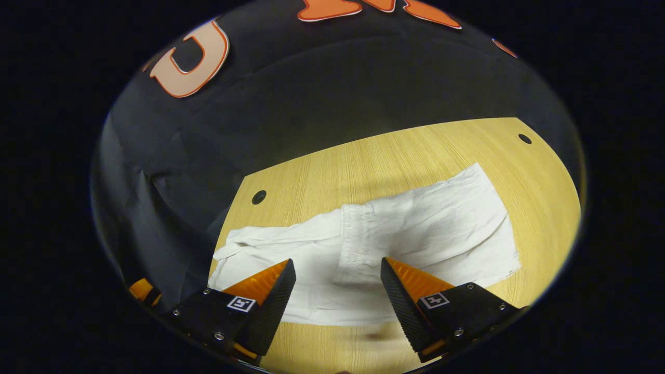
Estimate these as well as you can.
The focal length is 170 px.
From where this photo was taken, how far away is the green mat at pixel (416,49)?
I'd need a view that shows the green mat, and this one doesn't.
What's the depth of the wooden table at pixel (363,166) in this frame?
385 millimeters
Estimate the true distance between the spot at pixel (269,259) and the tabletop at pixel (258,197).
238 millimeters
